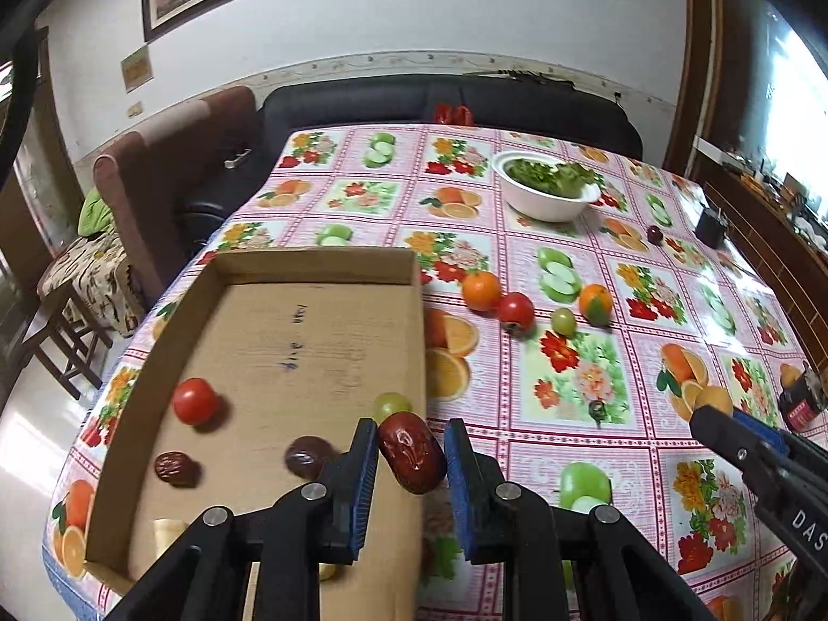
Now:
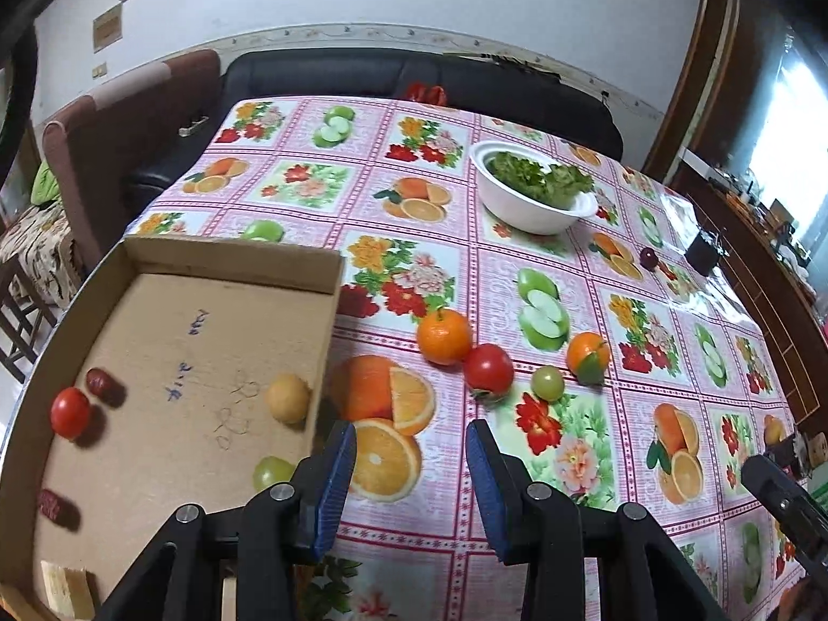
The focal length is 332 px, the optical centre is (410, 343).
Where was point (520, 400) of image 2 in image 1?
[544, 336]
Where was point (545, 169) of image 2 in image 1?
[553, 168]
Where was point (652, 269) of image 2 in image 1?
[658, 243]
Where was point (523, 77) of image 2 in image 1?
[539, 88]
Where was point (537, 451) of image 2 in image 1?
[559, 370]
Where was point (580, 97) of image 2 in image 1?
[593, 101]
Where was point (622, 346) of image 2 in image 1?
[629, 300]
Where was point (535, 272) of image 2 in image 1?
[552, 250]
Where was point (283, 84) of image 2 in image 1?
[321, 114]
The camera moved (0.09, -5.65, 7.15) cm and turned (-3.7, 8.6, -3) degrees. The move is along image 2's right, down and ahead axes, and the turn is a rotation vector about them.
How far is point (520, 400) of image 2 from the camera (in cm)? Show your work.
In image 1: (544, 336)
Lens distortion: too large to triangulate
Depth ≈ 20.6 cm
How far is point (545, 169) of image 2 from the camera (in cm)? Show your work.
In image 1: (553, 168)
Lens distortion: too large to triangulate
Depth ≈ 32.8 cm
